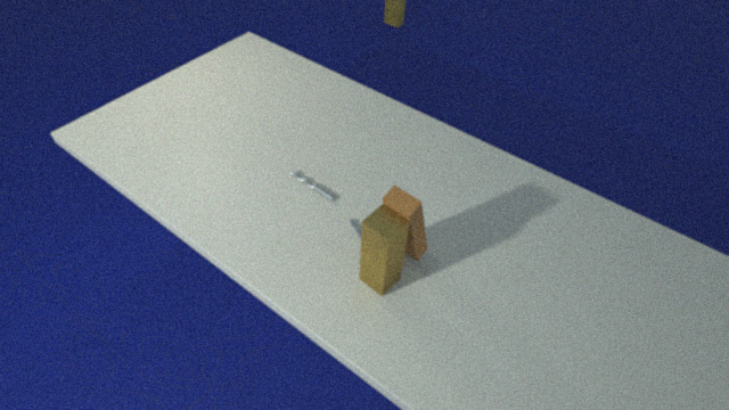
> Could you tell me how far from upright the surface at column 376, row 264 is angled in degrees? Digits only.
0
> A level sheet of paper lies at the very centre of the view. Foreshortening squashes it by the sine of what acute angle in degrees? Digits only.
48
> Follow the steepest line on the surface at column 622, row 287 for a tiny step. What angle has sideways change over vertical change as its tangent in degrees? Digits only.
90
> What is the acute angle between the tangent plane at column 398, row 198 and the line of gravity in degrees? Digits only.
72
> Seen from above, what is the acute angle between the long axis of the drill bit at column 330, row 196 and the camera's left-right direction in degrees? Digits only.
39
